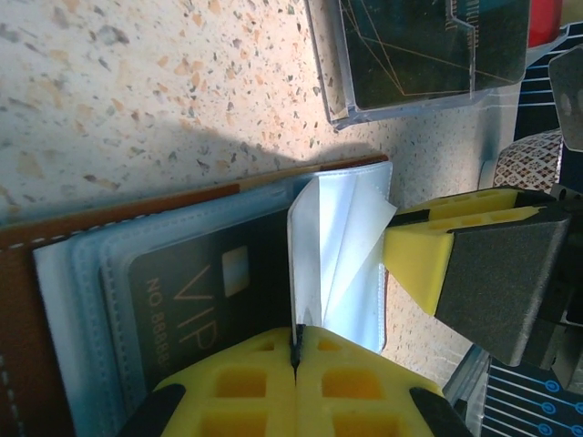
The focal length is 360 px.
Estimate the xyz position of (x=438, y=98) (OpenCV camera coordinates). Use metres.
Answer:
(0.050, -0.040, 0.119)

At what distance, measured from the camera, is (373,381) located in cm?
6.8

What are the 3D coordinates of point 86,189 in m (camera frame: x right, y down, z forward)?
(-0.041, -0.006, 0.070)

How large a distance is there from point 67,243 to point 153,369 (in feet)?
0.111

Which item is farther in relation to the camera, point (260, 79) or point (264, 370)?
point (260, 79)

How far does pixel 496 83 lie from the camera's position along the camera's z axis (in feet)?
0.372

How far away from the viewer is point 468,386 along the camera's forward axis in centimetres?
46.1

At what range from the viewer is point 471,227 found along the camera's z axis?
0.135 m

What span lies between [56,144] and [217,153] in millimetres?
38

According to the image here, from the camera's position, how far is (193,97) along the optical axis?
86 millimetres

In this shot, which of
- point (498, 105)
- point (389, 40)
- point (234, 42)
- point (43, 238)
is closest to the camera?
point (43, 238)

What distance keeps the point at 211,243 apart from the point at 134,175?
0.023 meters

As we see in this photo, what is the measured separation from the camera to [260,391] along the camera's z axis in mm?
69

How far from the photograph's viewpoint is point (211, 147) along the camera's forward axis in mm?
93

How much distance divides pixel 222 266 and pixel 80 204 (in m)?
0.035

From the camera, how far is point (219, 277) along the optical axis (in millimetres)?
89

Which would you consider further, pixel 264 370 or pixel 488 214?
pixel 488 214
